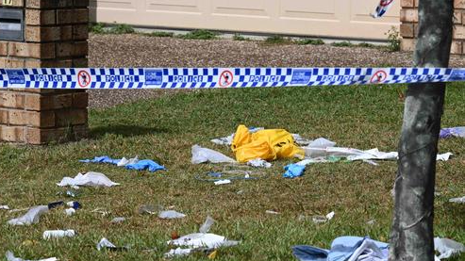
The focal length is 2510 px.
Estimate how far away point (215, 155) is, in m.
19.41
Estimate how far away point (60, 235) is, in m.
14.26
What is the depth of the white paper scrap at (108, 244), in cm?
1359.4
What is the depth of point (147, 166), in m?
18.97
